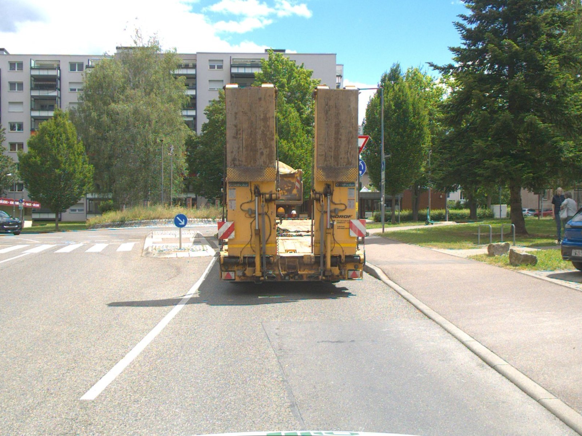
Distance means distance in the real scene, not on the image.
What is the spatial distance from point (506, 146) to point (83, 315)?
61.7 ft

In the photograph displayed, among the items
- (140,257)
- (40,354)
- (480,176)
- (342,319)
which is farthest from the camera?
(480,176)

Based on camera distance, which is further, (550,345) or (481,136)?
(481,136)

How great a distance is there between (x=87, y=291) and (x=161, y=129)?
52.9 m

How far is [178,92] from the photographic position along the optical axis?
6907 centimetres

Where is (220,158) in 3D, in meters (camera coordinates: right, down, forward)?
(-7.33, -5.92, 60.87)

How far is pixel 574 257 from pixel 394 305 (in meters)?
4.52

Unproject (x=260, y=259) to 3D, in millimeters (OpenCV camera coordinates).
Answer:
(-504, 668, 9847)

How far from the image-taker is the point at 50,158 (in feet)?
171

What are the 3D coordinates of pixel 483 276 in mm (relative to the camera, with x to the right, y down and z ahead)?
(3879, 1122, 11913)

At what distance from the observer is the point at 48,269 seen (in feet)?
46.1

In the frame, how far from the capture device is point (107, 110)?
2462 inches

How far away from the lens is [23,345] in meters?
6.42

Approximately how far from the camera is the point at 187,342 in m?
6.73

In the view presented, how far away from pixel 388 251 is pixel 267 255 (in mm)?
8615

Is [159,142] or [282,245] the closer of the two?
[282,245]

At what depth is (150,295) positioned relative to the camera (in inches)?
397

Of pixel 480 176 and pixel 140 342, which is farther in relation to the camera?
pixel 480 176

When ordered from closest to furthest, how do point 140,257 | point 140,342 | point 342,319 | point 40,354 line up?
point 40,354
point 140,342
point 342,319
point 140,257

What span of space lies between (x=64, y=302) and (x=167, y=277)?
3.50 meters

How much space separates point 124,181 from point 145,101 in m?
8.55

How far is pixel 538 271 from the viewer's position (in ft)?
40.5

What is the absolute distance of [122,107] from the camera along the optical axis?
2390 inches
